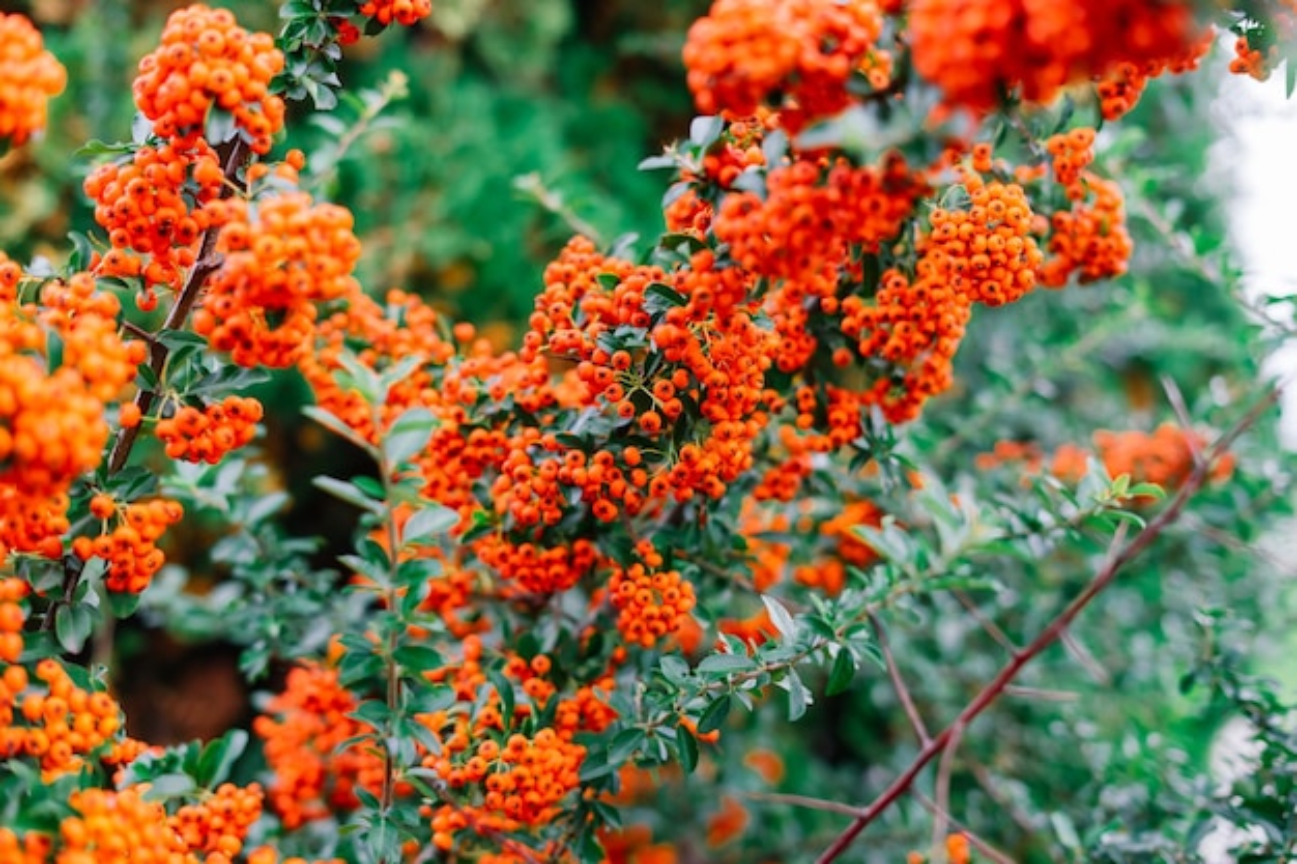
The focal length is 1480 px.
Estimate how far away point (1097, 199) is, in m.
0.584
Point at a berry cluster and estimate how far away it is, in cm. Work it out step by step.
Position in the image: (276, 276)
Edges: (231, 355), (320, 204)
Size in the image = sqrt((320 - 231)^2 + (355 - 204)^2) = 175 px
True size: about 5.0 cm
Distance from the camera = focal length * true size / size in the image = 1480 * 5.0 / 175 = 42.3 cm
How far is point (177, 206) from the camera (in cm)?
46.3
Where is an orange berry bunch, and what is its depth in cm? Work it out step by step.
Position in the image: (817, 220)
Edges: (730, 251), (923, 185)
Size in the image = sqrt((923 - 730)^2 + (251 - 185)^2) = 204 px
True size: about 5.7 cm
Distance from the camera = focal length * true size / size in the image = 1480 * 5.7 / 204 = 41.4 cm
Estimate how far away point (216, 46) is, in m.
0.444
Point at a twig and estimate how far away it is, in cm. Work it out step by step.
Position in the image: (158, 367)
Edges: (46, 628), (245, 144)
Size in the image = sqrt((245 - 46)^2 + (628 - 144)^2) = 523 px
True size: about 16.9 cm
Distance from the camera = focal length * true size / size in the image = 1480 * 16.9 / 523 = 47.8 cm
